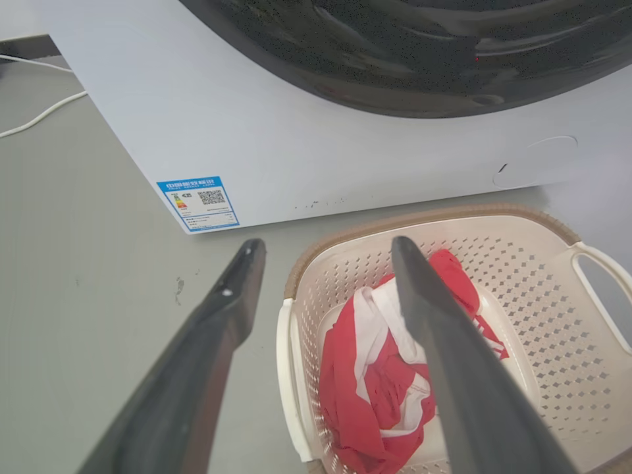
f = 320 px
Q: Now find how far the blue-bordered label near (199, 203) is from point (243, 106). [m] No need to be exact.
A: Around 0.16 meters.
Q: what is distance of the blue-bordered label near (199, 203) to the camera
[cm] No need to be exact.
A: Looks like 40 centimeters.
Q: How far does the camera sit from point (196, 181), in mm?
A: Point (196, 181) sits about 370 millimeters away.
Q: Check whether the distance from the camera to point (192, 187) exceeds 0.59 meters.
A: no
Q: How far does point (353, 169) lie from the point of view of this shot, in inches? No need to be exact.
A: 15 inches or so.
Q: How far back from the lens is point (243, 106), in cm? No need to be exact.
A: The camera is 29 centimeters from point (243, 106).
